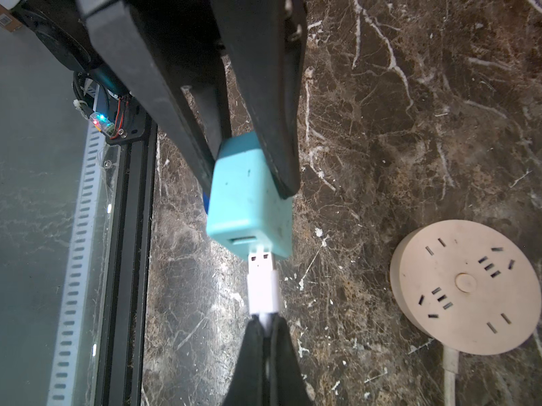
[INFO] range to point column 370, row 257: 24.0 centimeters
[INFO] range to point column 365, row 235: 24.6 centimeters
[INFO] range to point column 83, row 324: 28.8 centimeters
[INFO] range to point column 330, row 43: 31.2 centimeters
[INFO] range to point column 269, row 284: 9.5 centimeters
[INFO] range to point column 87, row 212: 32.9 centimeters
